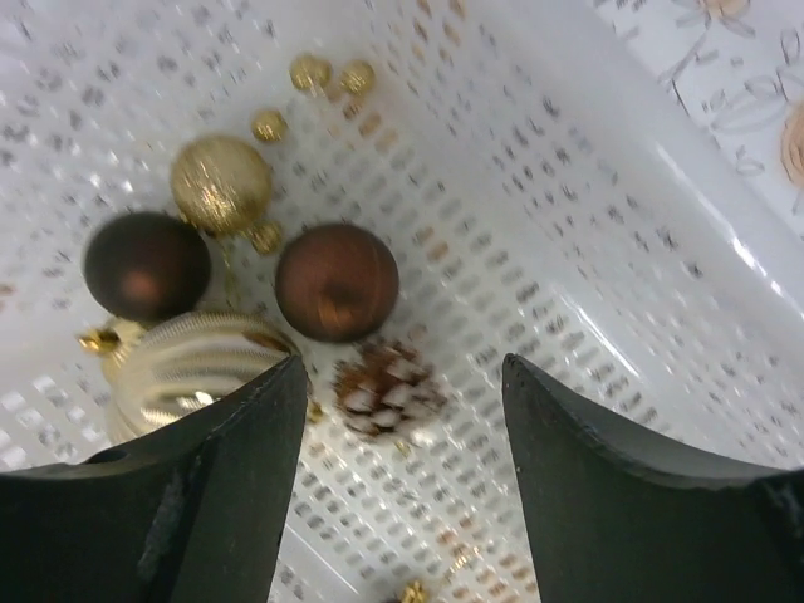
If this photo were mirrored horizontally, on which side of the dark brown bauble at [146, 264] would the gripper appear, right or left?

Left

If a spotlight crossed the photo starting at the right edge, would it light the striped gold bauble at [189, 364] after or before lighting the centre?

After

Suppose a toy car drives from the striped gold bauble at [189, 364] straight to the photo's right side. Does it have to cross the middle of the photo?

Yes

